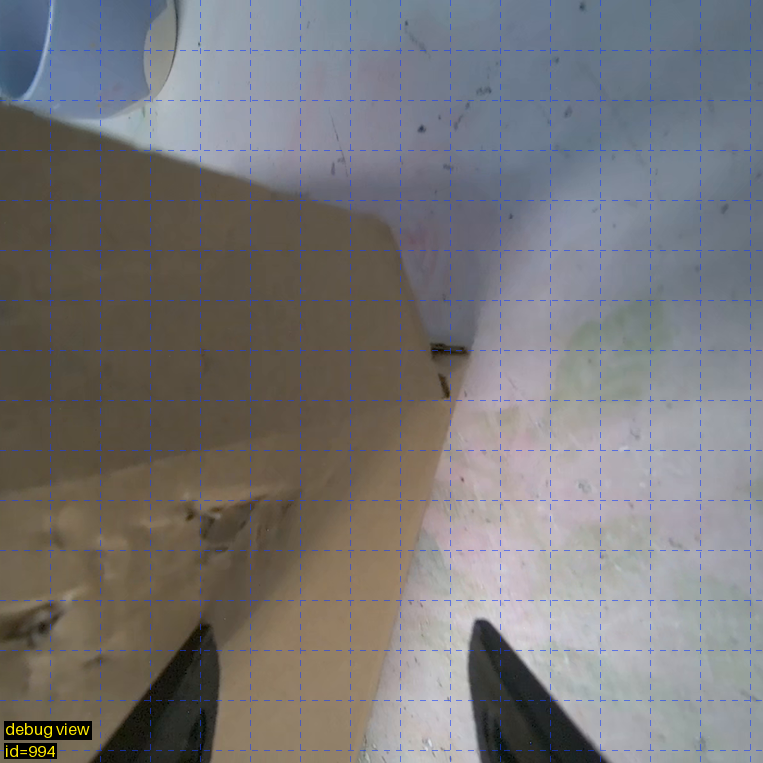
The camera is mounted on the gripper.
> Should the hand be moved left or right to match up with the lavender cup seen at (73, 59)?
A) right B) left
B
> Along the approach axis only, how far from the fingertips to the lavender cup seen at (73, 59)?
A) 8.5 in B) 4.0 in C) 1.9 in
A
